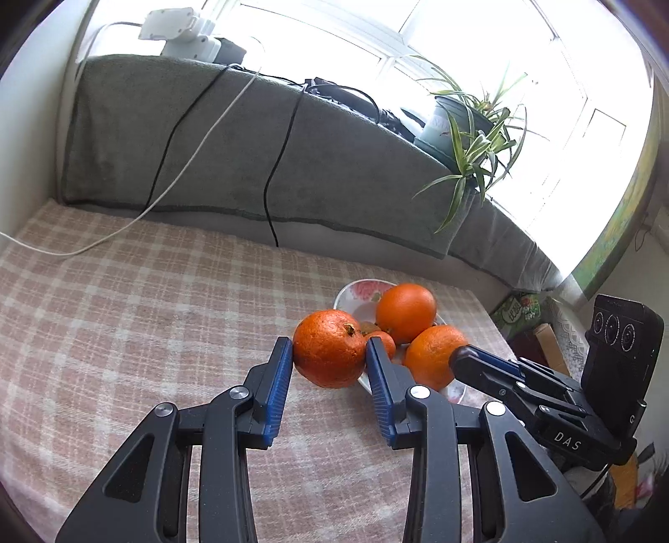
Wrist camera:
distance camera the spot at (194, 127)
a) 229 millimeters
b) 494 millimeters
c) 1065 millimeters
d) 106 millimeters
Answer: a
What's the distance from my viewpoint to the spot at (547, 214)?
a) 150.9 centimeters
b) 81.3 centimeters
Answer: a
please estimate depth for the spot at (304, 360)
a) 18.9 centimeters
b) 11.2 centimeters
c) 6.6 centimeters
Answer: b
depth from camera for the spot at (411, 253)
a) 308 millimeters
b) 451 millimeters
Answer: b
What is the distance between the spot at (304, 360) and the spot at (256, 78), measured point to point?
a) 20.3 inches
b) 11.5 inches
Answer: b
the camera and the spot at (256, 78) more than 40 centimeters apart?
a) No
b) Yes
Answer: a
